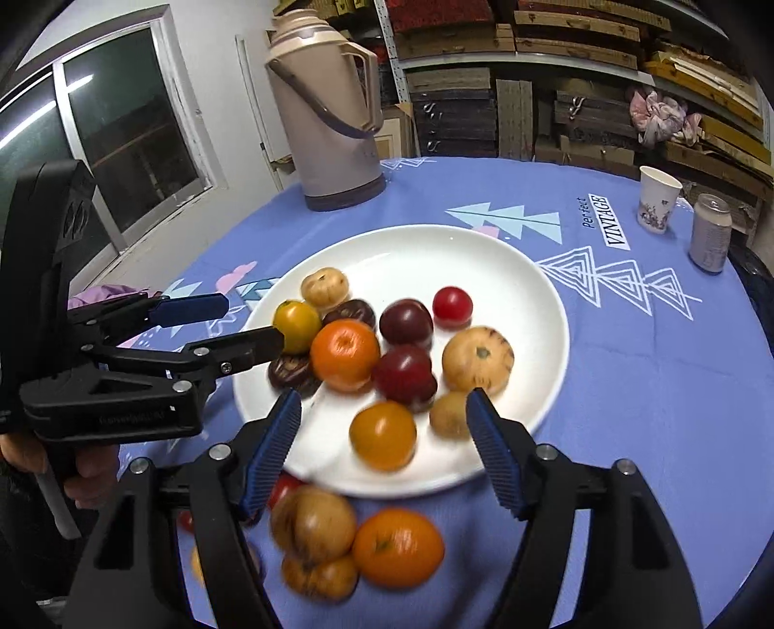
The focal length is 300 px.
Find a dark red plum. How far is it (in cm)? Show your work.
Pixel: (406, 375)
Opposite edges: (395, 347), (412, 407)
Size in pixels = sqrt((412 - 395)^2 + (407 - 347)^2) = 62 px
Real size ≈ 3.8 cm
Distance from the camera = focal length * real size / size in pixels = 300 * 3.8 / 62 = 18.4 cm
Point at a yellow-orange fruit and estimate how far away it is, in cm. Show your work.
Pixel: (297, 326)
Opposite edges: (296, 300), (296, 355)
Size in pixels = 355 - 300 = 55 px
Real size ≈ 3.9 cm
Distance from the camera = focal length * real size / size in pixels = 300 * 3.9 / 55 = 21.3 cm
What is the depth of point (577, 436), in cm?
15.1
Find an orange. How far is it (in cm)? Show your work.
Pixel: (344, 355)
Opposite edges: (333, 390), (355, 319)
Size in pixels = sqrt((355 - 333)^2 + (390 - 319)^2) = 74 px
Real size ≈ 5.0 cm
Distance from the camera = focal length * real size / size in pixels = 300 * 5.0 / 74 = 20.3 cm
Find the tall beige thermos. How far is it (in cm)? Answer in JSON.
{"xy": [329, 106], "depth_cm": 36.5}
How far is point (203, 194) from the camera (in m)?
1.147
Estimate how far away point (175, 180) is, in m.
1.061
